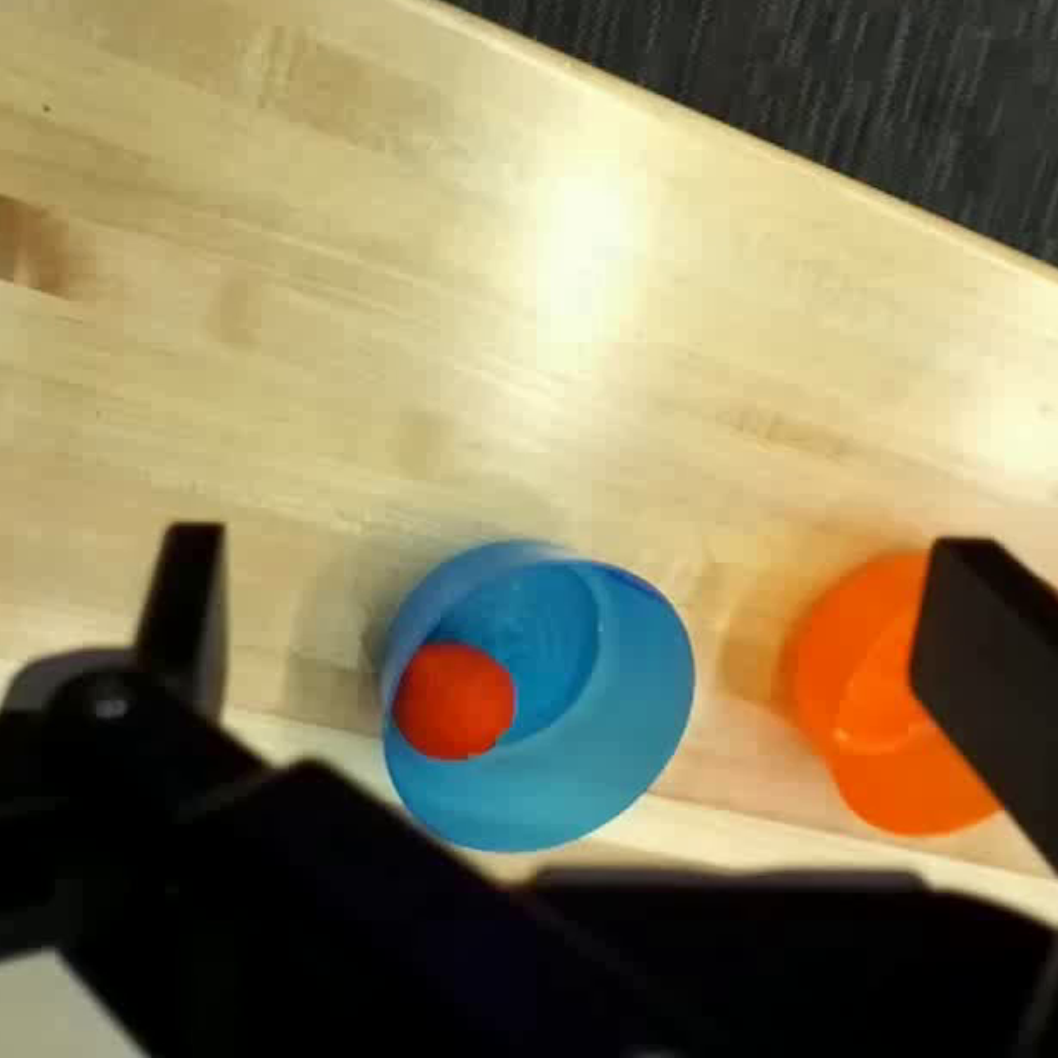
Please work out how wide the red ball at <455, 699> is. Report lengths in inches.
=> ~1.7 inches
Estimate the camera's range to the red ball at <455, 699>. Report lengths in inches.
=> ~17.6 inches
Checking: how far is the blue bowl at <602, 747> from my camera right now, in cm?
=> ~49.7 centimetres
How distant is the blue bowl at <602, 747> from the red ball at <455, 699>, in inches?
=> ~3.3 inches
